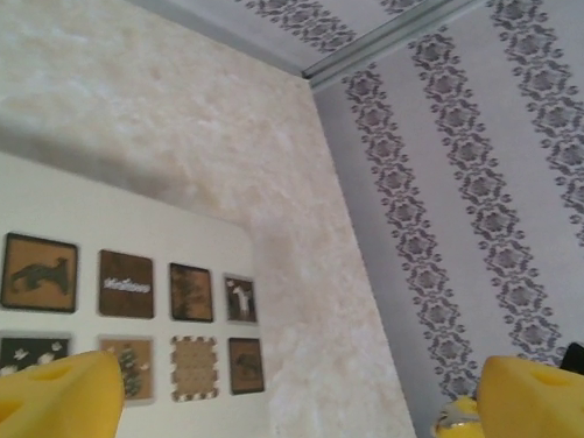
The real-world distance between the spot at x=535, y=274 and the spot at x=468, y=34 is approximately 39.2 centimeters.
Along the camera's viewing axis, the spot at x=79, y=68 is 40.4 centimeters out.
Between the spot at x=239, y=146 and the spot at x=535, y=274, the one more in the foreground is the spot at x=239, y=146.
The spot at x=322, y=55 lies at roughly 81.6 centimeters from the camera.
Out of the spot at x=262, y=415 and the spot at x=387, y=47, closest to the camera is the spot at x=262, y=415.
